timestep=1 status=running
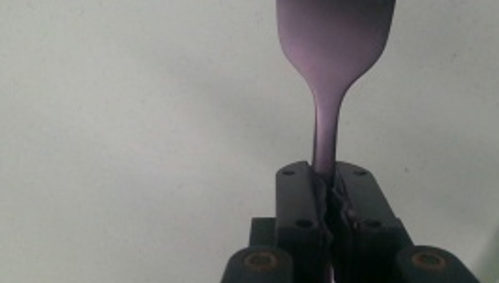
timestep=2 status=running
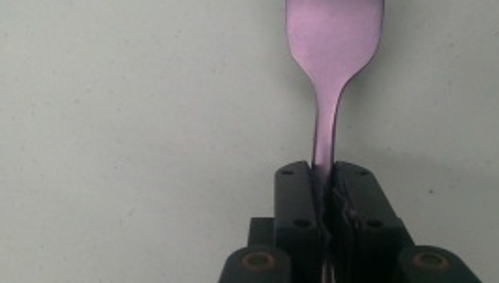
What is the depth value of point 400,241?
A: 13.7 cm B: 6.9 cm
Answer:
B
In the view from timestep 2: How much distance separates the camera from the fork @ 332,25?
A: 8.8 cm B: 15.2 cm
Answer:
A
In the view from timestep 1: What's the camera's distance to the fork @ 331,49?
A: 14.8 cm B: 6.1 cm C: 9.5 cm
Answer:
C
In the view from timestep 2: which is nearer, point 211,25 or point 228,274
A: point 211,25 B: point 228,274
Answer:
B
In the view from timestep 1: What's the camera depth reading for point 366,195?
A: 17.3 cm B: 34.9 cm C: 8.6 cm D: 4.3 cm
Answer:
C
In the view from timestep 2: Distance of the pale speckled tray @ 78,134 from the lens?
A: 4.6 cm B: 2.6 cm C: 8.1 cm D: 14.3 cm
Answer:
D
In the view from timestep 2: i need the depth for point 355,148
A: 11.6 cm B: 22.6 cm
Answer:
A
